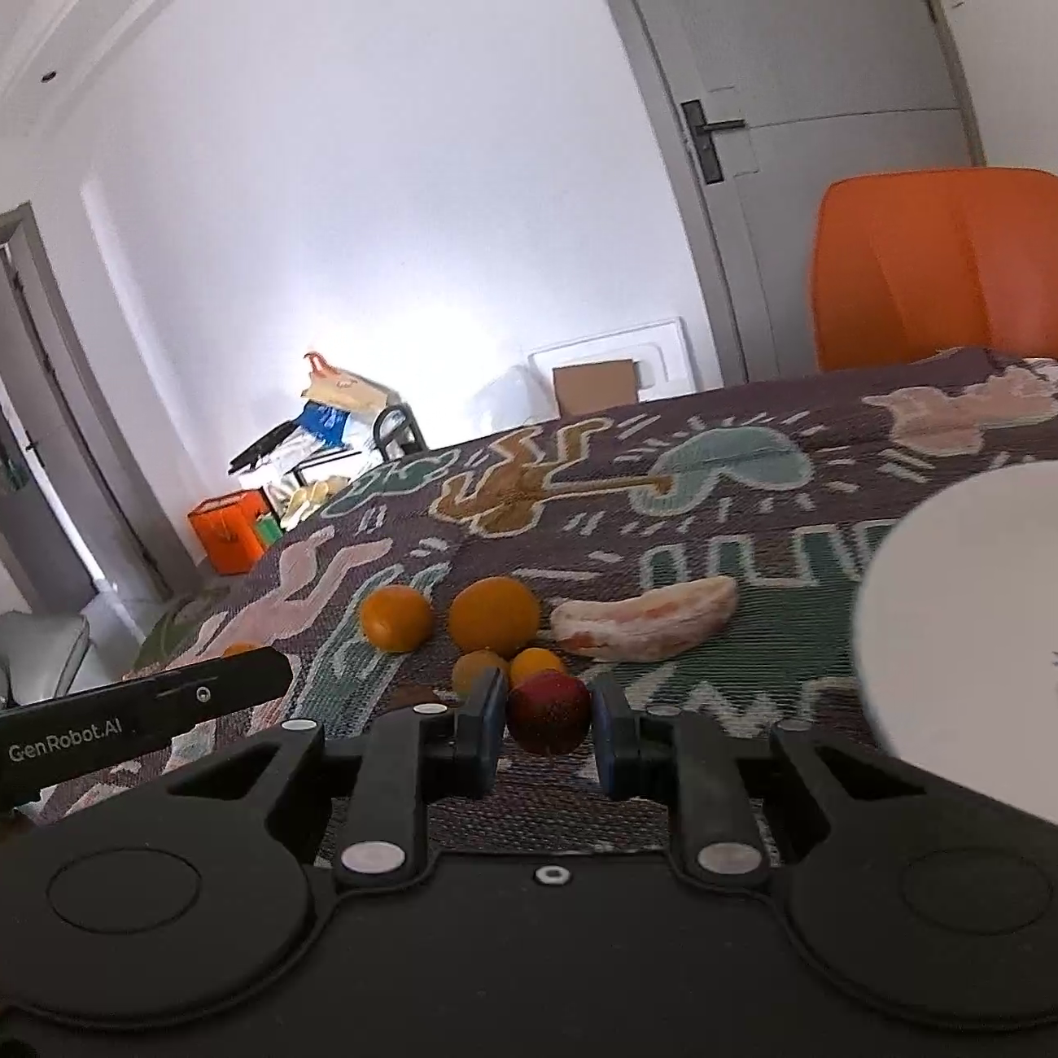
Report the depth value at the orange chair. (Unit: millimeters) 547
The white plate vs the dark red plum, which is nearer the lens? dark red plum
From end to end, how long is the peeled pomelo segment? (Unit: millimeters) 81
